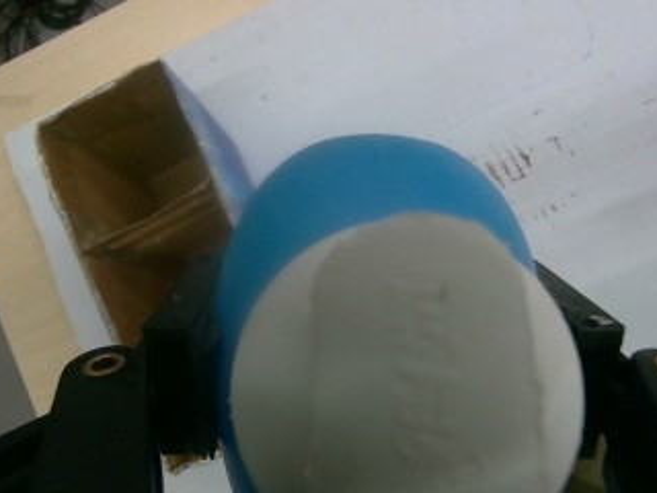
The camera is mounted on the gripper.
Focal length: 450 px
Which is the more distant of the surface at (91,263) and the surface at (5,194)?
surface at (5,194)

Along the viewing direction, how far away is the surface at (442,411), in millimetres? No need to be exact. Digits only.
58

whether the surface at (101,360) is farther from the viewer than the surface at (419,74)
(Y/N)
N

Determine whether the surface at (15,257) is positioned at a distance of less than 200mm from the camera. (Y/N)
N

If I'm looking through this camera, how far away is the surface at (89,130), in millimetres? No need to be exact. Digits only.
328

